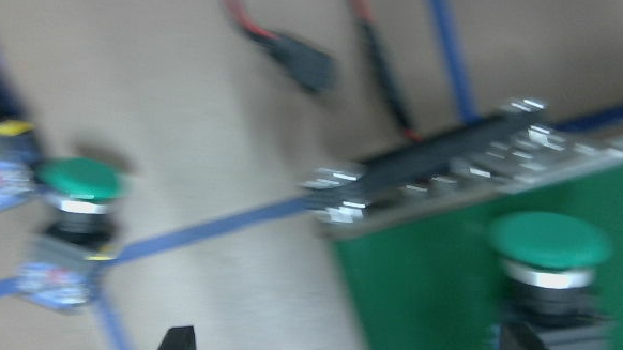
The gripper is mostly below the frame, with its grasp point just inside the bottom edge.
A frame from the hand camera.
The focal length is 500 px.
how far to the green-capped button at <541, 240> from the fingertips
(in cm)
10.4
